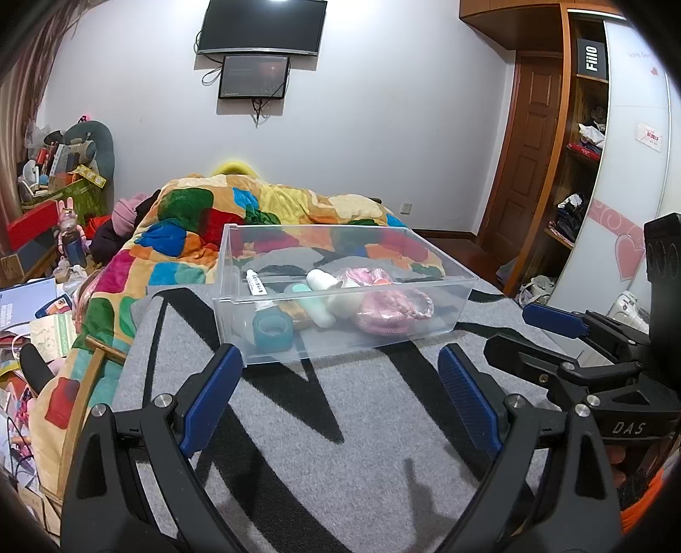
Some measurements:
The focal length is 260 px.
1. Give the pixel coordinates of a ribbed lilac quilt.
no ribbed lilac quilt in view
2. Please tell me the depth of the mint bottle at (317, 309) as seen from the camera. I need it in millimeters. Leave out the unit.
198
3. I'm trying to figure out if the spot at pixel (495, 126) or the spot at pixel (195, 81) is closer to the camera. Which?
spot at pixel (195, 81)
